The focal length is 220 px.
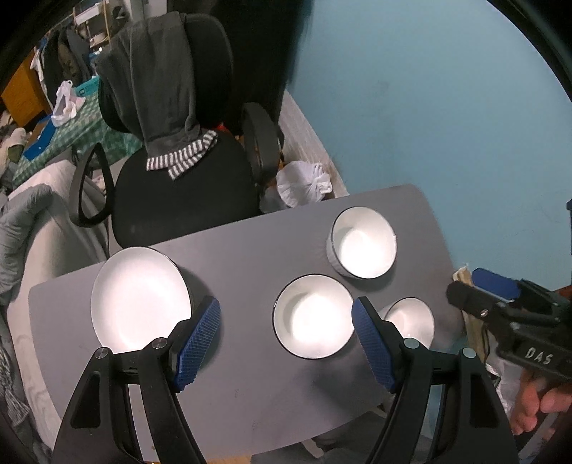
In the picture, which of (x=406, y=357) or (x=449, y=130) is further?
(x=449, y=130)

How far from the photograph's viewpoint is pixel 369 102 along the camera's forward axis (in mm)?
475

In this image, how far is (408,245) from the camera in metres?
0.380

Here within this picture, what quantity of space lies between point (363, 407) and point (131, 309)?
40.8 cm

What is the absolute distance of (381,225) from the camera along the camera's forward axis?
32.8cm

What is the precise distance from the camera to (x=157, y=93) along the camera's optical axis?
1.513 feet

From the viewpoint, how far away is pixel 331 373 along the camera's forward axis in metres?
0.290

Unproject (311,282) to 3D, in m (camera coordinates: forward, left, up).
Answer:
(0.290, -0.034, -0.056)

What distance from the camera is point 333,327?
0.290 metres

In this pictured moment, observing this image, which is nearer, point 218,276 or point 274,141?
point 218,276

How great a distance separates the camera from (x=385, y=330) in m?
0.081

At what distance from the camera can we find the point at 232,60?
1.430ft

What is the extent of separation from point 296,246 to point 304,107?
0.738m

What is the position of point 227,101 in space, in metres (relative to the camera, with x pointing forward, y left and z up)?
(0.573, 0.184, 0.441)

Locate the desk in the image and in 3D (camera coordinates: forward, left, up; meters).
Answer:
[250, 257], at (0.328, 0.052, -0.025)

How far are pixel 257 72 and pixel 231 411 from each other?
110.4 centimetres

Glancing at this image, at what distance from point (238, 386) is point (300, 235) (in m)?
0.255

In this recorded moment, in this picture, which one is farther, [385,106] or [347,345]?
[385,106]
